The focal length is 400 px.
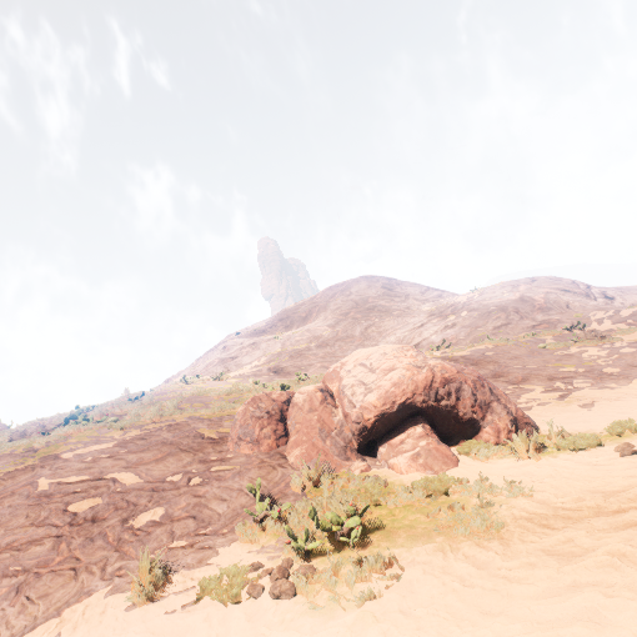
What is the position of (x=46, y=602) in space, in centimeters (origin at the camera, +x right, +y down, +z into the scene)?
(-298, 314, 431)

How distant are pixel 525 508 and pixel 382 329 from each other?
2627 cm

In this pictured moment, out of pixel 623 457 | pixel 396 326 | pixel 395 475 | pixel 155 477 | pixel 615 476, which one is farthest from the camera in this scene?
pixel 396 326

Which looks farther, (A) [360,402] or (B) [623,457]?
(A) [360,402]

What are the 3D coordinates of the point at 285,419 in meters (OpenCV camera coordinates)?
(-0.69, 2.14, 8.28)

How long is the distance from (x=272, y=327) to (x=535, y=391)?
34272 millimetres

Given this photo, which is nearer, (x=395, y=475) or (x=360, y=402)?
(x=395, y=475)

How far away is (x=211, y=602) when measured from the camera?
376 centimetres

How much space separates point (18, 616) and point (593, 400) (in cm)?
1028

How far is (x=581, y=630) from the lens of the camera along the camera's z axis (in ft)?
7.08

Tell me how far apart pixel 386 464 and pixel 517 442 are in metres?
2.03

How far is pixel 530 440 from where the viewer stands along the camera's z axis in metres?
6.04

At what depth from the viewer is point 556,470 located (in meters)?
5.03

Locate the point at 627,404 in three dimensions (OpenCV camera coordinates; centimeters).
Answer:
(598, 169, 757)

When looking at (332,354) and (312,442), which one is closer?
(312,442)

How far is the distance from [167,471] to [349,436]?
3220 mm

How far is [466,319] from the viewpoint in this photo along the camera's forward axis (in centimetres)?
2608

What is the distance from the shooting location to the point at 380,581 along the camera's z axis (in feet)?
11.3

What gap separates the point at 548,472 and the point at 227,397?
11.6 meters

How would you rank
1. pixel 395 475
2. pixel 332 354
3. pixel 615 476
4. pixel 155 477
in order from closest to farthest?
pixel 615 476
pixel 395 475
pixel 155 477
pixel 332 354

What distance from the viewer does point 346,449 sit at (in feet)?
22.5

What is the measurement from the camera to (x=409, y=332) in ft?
90.5

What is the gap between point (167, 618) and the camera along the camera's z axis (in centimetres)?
363
